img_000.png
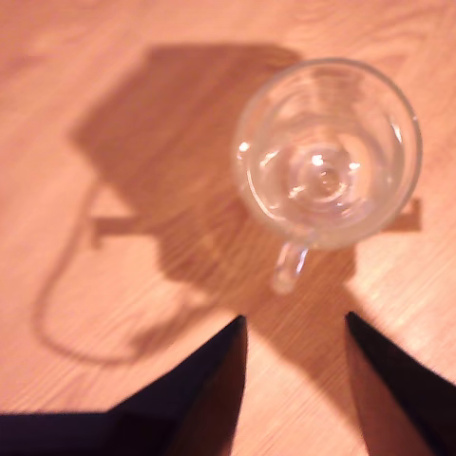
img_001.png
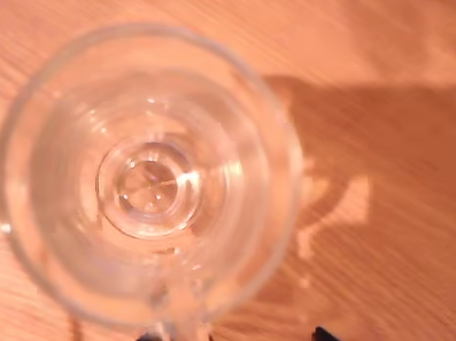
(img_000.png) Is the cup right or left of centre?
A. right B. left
A.
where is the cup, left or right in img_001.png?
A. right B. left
B.
